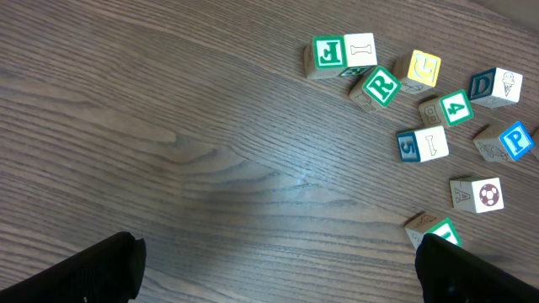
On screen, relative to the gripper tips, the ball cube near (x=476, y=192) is higher.
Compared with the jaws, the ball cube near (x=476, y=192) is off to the right.
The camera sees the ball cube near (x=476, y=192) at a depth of 25.8 cm.
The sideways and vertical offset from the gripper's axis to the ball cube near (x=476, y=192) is 19.6 cm right and 7.6 cm down.
